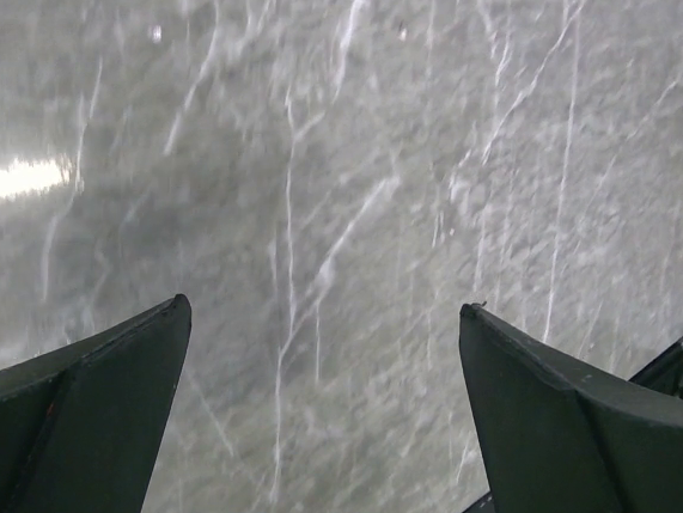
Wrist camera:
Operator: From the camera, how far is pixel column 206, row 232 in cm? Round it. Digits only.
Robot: 29
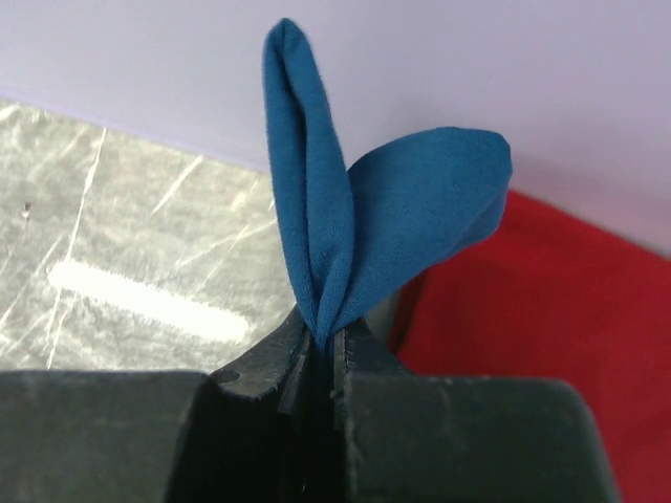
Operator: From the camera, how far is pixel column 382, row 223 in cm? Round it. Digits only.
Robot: 12
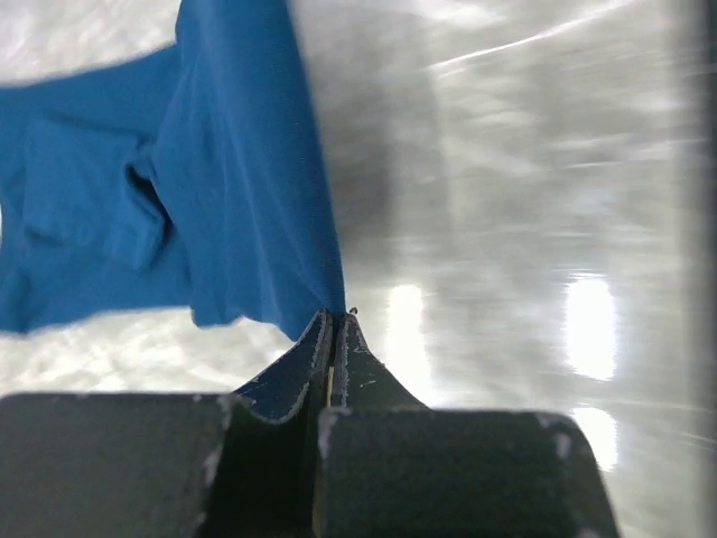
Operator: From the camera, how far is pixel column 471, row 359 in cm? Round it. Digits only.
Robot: 28
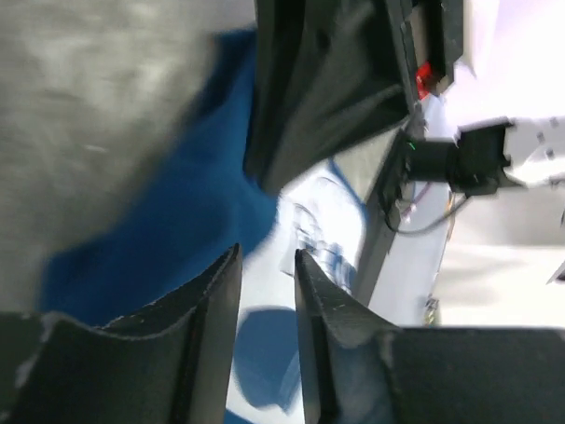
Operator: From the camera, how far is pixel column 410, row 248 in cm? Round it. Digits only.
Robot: 66
